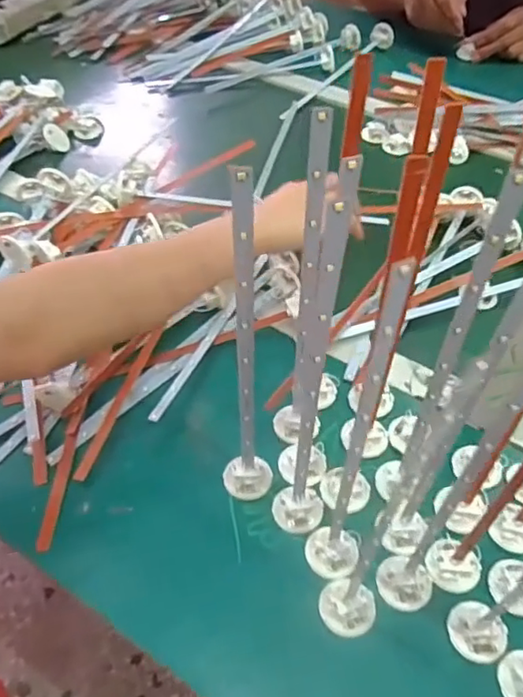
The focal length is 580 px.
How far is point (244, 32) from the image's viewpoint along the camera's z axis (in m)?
0.96

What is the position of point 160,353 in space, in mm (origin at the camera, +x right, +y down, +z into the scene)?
(-97, 5, 557)

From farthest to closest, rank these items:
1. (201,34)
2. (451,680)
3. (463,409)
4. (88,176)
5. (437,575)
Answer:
(201,34) → (88,176) → (463,409) → (437,575) → (451,680)

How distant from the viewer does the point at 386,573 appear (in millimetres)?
415

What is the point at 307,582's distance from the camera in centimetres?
42.1

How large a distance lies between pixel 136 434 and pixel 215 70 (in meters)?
0.65

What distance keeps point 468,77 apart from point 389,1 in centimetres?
19.1

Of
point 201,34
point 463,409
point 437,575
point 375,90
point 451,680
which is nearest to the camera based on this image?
point 451,680

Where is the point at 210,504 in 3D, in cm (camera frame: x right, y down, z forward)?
(-4.1, 12.5, 46.4)

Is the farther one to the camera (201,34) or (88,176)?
(201,34)

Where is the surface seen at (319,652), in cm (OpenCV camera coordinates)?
(4.0, 20.9, 39.4)

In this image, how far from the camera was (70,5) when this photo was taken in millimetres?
1062

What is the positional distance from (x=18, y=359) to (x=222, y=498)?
19.5cm

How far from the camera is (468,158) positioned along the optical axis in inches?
31.42

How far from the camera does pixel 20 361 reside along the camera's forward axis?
371 mm

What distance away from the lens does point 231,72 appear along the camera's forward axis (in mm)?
910

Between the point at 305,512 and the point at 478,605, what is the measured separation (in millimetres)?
135

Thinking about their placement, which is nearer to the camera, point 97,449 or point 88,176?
point 97,449

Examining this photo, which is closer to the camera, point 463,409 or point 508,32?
point 463,409

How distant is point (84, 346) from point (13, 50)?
814 millimetres

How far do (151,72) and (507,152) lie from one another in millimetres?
536

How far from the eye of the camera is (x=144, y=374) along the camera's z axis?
0.54m

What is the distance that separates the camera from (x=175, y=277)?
0.45 m
